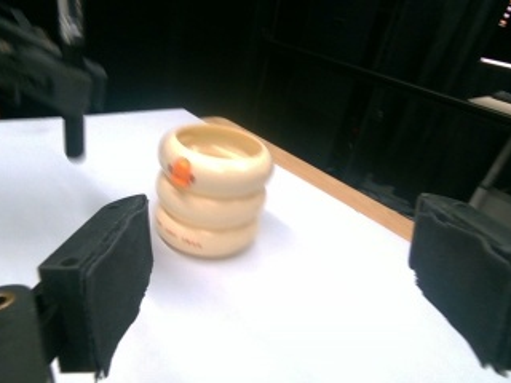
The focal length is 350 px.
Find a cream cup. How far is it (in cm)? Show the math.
Location: (219, 173)
Endpoints: (160, 161), (270, 161)
Size in pixels = 270 - 160 = 110 px
Actual size: about 9.4 cm
Distance = focal length * actual size / size in pixels = 350 * 9.4 / 110 = 29.9 cm
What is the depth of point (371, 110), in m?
1.413
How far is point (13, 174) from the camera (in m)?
0.373
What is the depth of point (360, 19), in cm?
132.7
